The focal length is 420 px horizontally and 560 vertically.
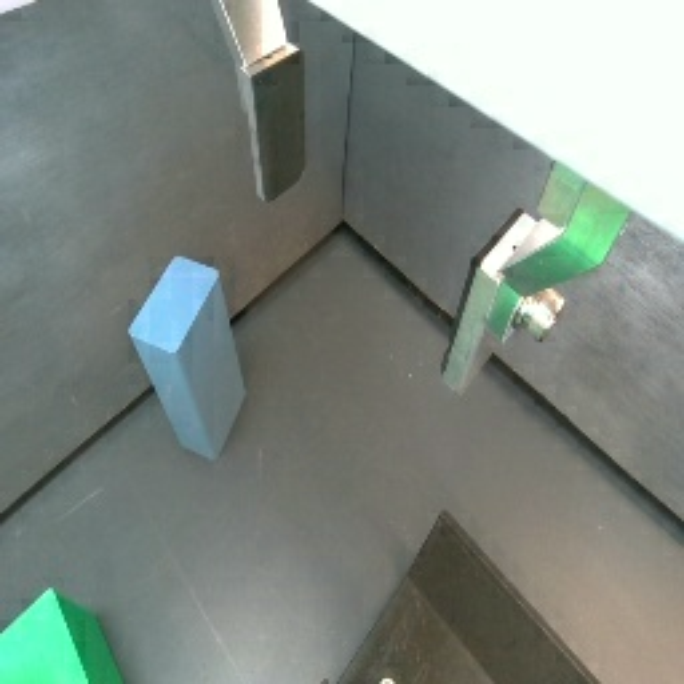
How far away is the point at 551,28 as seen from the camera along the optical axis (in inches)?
2.46

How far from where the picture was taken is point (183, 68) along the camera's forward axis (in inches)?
12.97

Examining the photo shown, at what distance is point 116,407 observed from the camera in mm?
311

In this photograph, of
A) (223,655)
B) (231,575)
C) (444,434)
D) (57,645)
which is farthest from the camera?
(444,434)

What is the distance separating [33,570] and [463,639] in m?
0.27

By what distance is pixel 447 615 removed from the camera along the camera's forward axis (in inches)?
9.79

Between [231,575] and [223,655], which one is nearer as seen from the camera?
[223,655]

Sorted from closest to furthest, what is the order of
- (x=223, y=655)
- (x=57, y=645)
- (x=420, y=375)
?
(x=57, y=645) → (x=223, y=655) → (x=420, y=375)

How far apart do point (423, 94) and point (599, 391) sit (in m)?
0.24

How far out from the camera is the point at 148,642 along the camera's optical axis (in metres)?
0.25

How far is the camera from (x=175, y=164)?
32.8cm

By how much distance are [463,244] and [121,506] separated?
302 millimetres

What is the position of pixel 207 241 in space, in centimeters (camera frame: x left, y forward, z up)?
(10.4, 34.3, 6.3)

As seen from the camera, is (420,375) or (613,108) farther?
(420,375)

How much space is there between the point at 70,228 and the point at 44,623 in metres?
0.19

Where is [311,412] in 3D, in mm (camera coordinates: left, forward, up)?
(17, 323, -39)

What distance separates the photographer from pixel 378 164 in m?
0.40

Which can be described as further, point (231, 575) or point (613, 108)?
point (231, 575)

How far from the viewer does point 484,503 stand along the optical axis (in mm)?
290

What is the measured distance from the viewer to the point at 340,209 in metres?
0.41

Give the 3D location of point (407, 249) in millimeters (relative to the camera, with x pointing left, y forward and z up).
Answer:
(-66, 377, 64)

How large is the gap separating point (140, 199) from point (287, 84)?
0.22m

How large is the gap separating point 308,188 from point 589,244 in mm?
324
